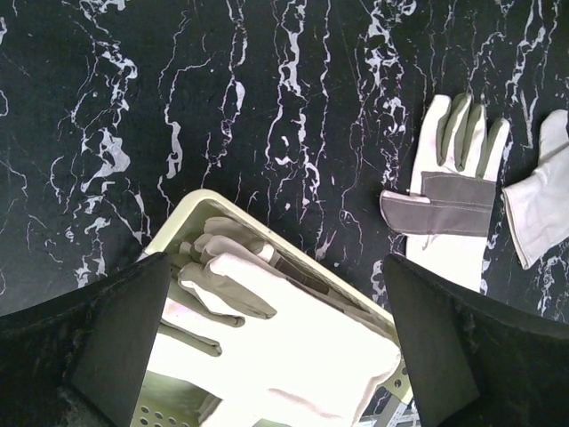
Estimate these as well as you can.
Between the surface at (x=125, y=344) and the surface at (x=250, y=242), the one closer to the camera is the surface at (x=125, y=344).
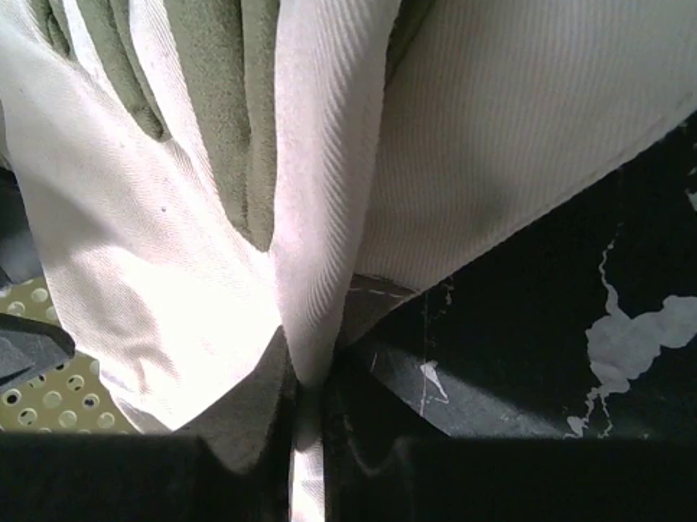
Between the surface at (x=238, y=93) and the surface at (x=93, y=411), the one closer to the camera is the surface at (x=238, y=93).
